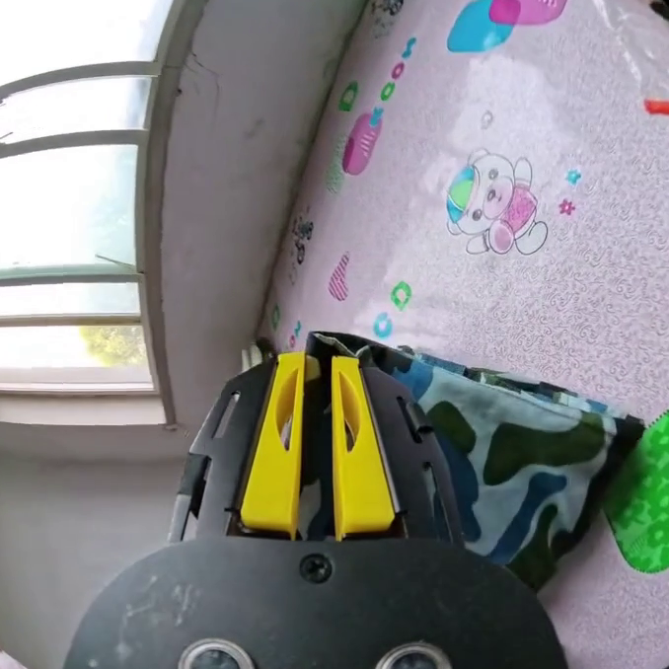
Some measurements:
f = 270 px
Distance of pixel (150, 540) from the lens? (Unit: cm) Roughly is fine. Looks like 136 centimetres.
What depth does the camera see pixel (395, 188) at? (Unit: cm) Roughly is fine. About 42 centimetres.
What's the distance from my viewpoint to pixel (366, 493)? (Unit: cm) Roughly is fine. 6 centimetres from the camera.
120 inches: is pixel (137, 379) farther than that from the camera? nope
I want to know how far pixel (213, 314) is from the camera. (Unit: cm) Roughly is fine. I'd estimate 105 centimetres.
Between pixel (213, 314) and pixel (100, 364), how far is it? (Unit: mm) That's roughly 1028 millimetres.
